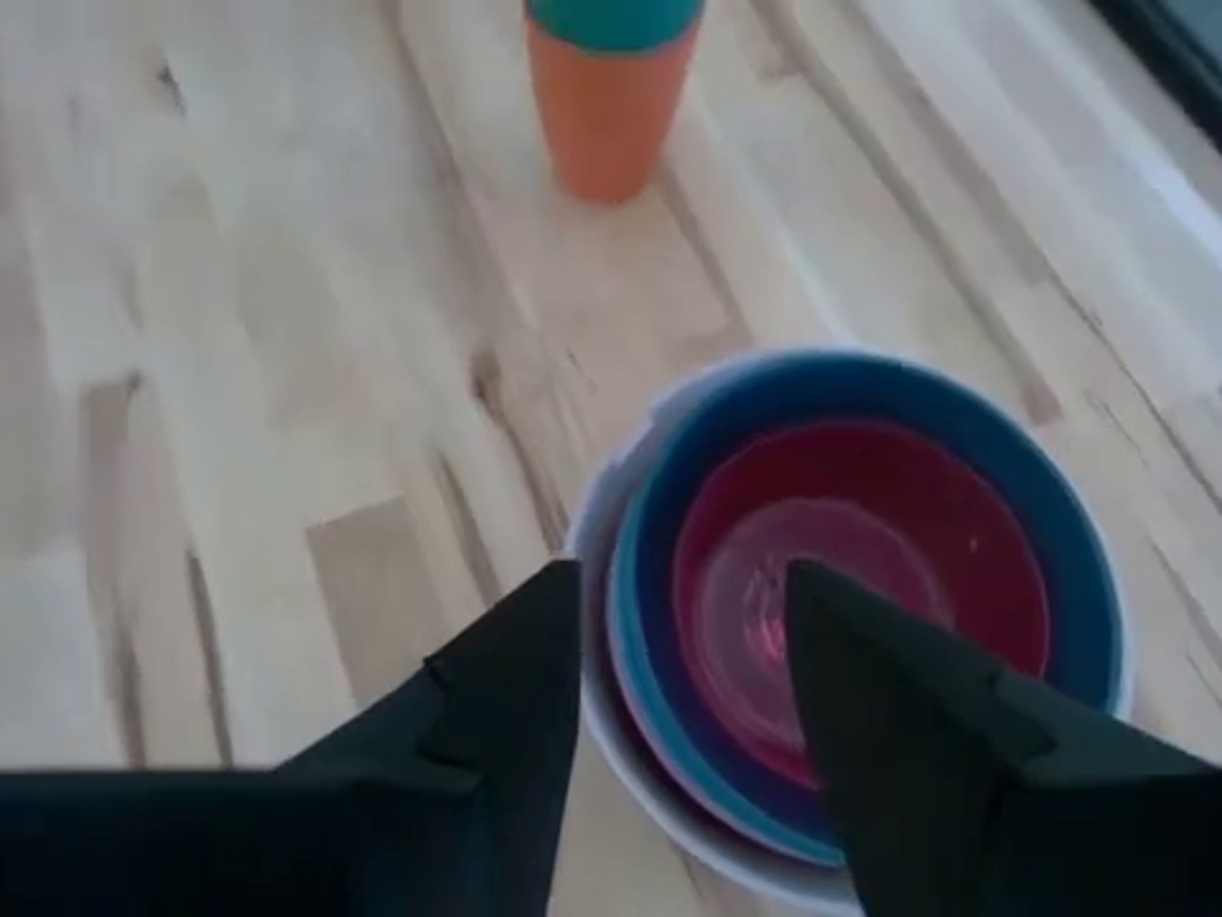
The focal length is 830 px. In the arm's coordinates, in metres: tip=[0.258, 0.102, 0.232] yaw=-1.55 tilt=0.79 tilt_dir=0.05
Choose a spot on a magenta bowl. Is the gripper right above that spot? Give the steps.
Magenta bowl: pixel (922, 523)
Where the gripper would land: (663, 736)
Gap right in the picture ≈ 0.096 m
Gap up in the picture ≈ 0.075 m
Picture right, in the arm's axes = (cos(yaw), sin(yaw)) = (cos(-1.55), sin(-1.55)) = (0.021, -1.000)
Picture up, in the arm's axes = (-sin(yaw), cos(yaw)) = (1.000, 0.021)
Move = gap right * picture right + gap up * picture up = 0.096 * (0.021, -1.000) + 0.075 * (1.000, 0.021) = (0.077, -0.094) m
Goal = tip + move = (0.258, 0.102) + (0.077, -0.094) = (0.335, 0.008) m
Length of the move = sqrt(0.077^2 + (-0.094)^2) = 0.122 m
Lined up (within 0.02 m)? 0.122 >= 0.02, so no
